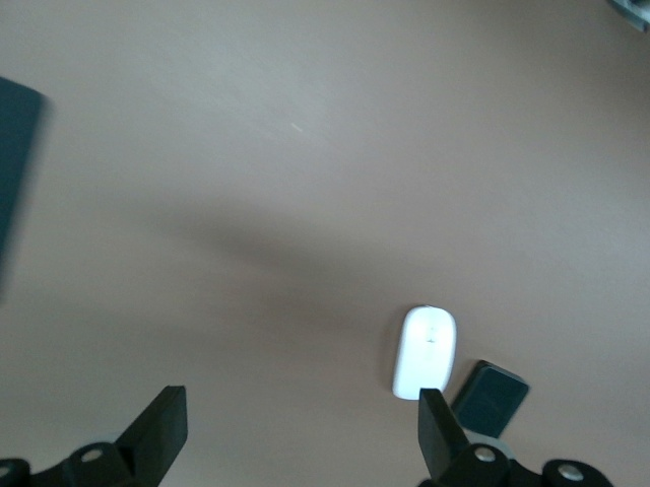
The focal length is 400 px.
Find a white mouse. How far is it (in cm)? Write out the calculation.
Position in the image: (428, 344)
Endpoints: (417, 399), (435, 307)
Size in the image = √((435 - 417)² + (399 - 307)²) = 94 px
Physical size ≈ 11.0 cm
Distance = focal length · physical size / size in the image = 400 · 11.0 / 94 = 46.8 cm
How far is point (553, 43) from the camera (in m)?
0.390
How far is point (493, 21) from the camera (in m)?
0.377
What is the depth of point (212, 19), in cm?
34.4
